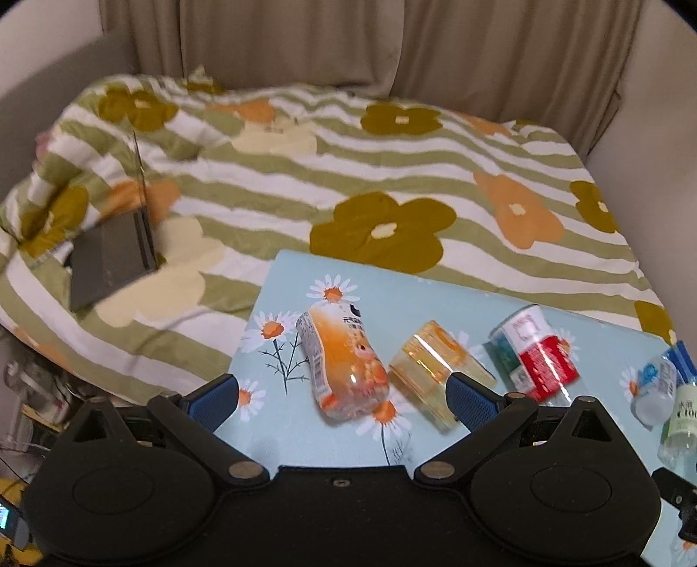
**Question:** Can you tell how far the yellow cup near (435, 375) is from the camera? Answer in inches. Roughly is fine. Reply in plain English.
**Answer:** In this image, the depth of the yellow cup near (435, 375) is roughly 9 in.

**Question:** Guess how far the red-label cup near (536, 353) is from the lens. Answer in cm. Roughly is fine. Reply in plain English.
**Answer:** From where the picture was taken, the red-label cup near (536, 353) is about 25 cm away.

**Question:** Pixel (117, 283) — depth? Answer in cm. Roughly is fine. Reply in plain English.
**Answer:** From where the picture was taken, pixel (117, 283) is about 51 cm away.

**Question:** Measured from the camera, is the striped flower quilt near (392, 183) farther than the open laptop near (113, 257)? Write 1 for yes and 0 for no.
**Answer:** 1

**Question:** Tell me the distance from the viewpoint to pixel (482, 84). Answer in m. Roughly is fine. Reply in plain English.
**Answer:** Pixel (482, 84) lies at roughly 1.01 m from the camera.

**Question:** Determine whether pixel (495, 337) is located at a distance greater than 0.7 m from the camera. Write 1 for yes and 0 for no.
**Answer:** 0

